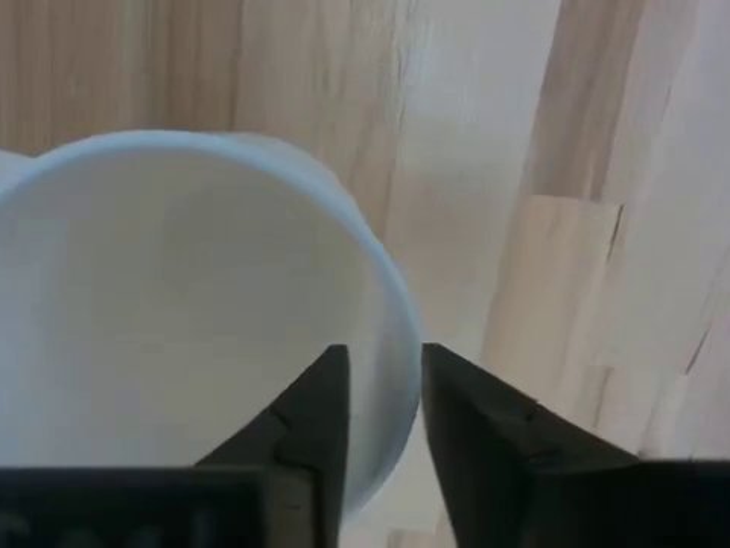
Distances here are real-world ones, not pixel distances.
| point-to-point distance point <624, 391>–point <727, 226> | 7.3 cm |
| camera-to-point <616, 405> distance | 20.5 cm |
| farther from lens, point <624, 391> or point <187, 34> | Point <624, 391> |
